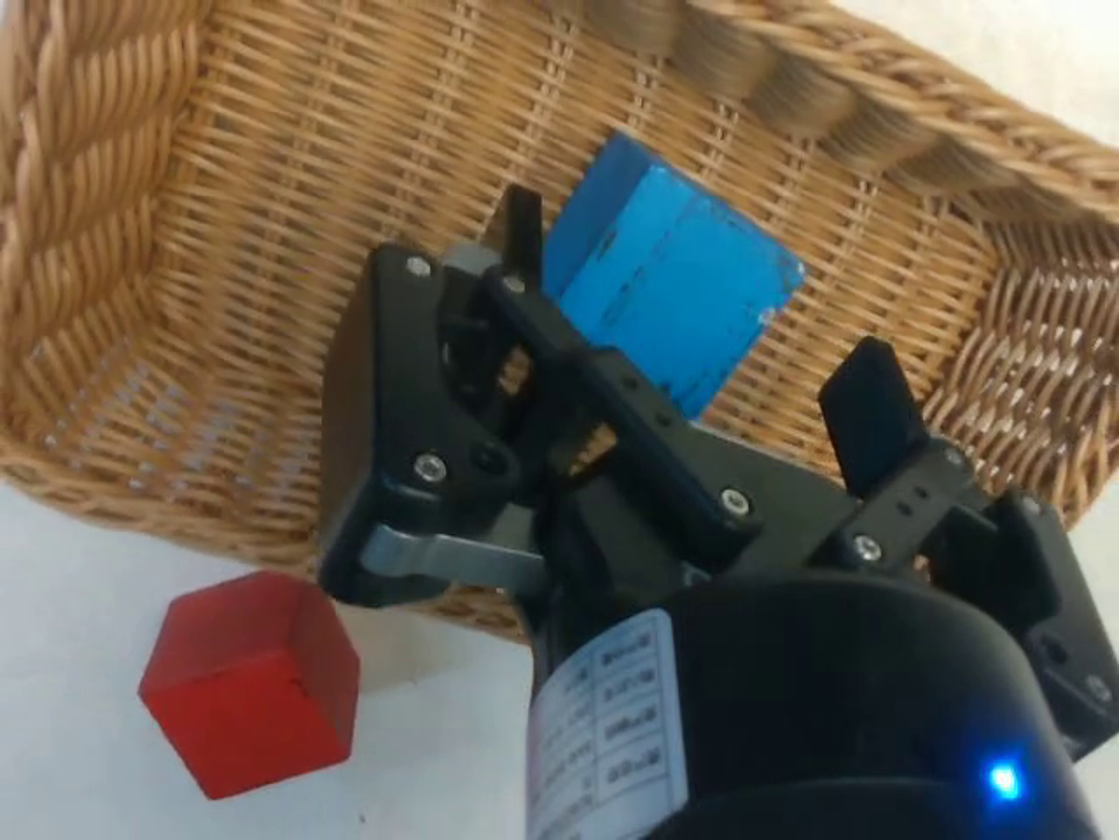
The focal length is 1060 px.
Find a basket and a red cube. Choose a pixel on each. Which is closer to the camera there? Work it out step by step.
Basket: at (212, 158), depth ≈ 29.1 cm
Red cube: at (250, 678), depth ≈ 32.6 cm
Depths: 29.1 < 32.6
Answer: basket
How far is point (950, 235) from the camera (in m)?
0.32
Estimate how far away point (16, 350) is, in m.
0.27
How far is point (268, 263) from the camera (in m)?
0.30
